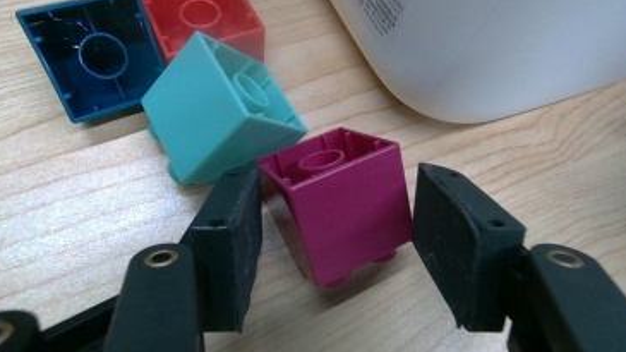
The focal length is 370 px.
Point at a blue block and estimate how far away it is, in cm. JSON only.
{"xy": [91, 38], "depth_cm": 10.8}
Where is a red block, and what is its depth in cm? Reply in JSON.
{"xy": [194, 2], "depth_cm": 11.9}
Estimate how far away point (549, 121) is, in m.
0.144
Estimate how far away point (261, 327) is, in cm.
10.1
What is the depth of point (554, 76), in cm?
10.9
